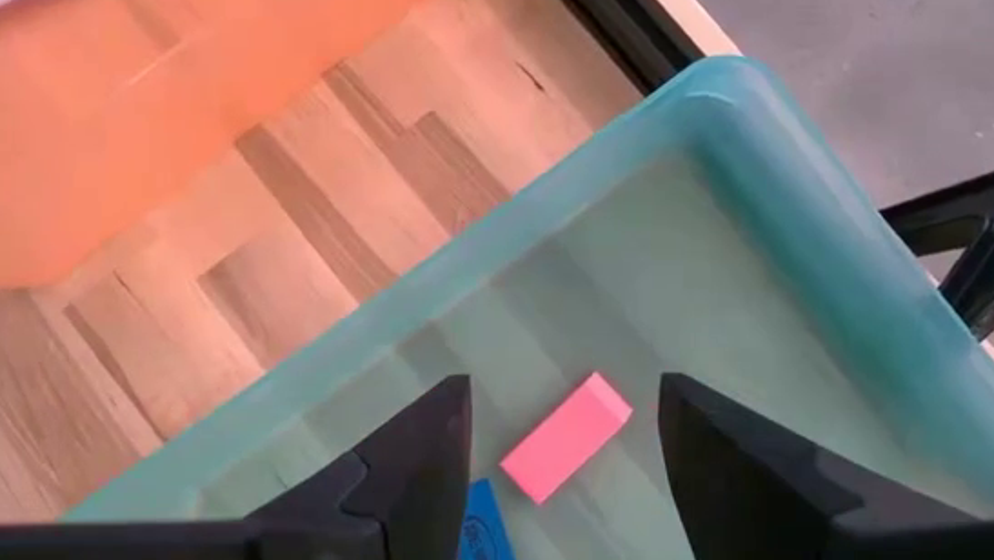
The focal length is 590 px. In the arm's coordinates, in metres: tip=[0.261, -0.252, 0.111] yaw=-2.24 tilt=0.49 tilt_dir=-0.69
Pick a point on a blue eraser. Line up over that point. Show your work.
Blue eraser: pixel (489, 546)
Going straight down, the gripper lands at: (541, 386)
Gap right in the picture: about -0.019 m
Gap up in the picture: about -0.057 m
Picture right, in the arm's axes = (cos(yaw), sin(yaw)) = (cos(-2.24), sin(-2.24)) = (-0.620, -0.784)
Picture up, in the arm's axes = (-sin(yaw), cos(yaw)) = (0.784, -0.620)
Move = gap right * picture right + gap up * picture up = -0.019 * (-0.620, -0.784) + (-0.057) * (0.784, -0.620) = (-0.033, 0.050) m
Target = tip + move = (0.261, -0.252) + (-0.033, 0.050) = (0.228, -0.202) m
Length of the move = sqrt((-0.033)^2 + 0.050^2) = 0.060 m
Lined up to begin with (within 0.02 m)? 0.060 >= 0.02, so no
